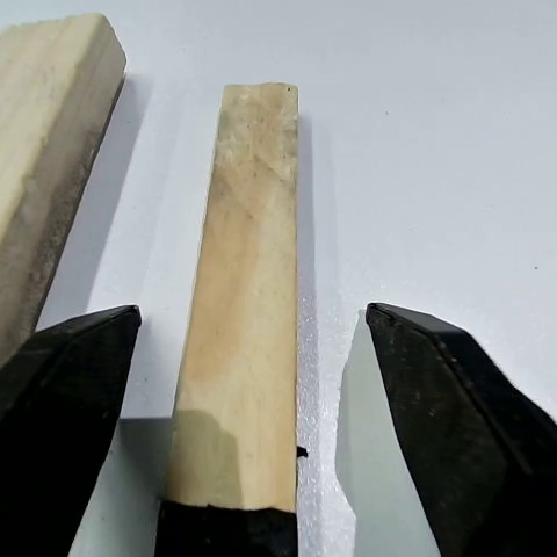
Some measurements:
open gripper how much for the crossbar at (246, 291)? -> 0.026 metres
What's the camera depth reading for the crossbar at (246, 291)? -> 0.090 metres
